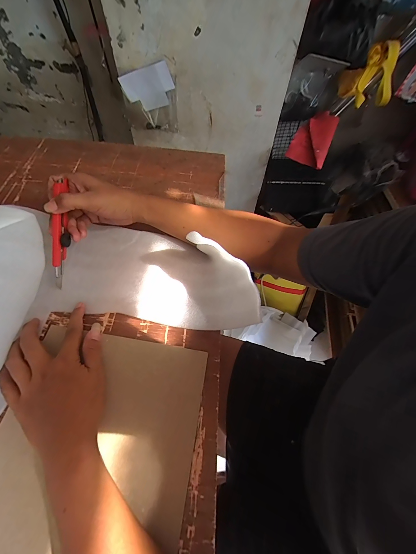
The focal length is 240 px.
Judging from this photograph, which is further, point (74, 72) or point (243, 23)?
point (74, 72)

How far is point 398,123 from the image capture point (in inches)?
28.41

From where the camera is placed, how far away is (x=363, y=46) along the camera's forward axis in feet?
1.756

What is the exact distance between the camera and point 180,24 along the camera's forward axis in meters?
0.550

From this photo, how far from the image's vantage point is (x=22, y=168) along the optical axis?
540 millimetres

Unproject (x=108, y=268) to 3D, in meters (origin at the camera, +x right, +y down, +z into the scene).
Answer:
(-0.161, -0.013, 0.398)

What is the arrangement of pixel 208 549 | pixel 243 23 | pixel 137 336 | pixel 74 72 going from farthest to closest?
1. pixel 74 72
2. pixel 243 23
3. pixel 137 336
4. pixel 208 549

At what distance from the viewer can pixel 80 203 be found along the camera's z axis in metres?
0.354

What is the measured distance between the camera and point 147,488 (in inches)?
10.69

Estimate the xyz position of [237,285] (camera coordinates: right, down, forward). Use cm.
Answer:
(4.2, 1.2, 34.7)

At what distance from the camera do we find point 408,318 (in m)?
0.225

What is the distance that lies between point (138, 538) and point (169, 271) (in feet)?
1.027

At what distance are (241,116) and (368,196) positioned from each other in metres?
0.459

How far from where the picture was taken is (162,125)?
736mm

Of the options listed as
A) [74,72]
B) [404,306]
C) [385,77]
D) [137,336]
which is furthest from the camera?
[74,72]

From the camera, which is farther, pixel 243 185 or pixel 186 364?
pixel 243 185

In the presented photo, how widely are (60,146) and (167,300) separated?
0.489 metres

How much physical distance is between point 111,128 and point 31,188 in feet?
1.859

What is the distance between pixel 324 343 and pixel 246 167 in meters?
0.979

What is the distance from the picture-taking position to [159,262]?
417mm

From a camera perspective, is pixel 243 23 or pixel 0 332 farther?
pixel 243 23

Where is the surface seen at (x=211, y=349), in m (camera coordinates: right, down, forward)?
(0.006, 0.107, 0.361)

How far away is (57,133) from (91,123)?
0.240 m
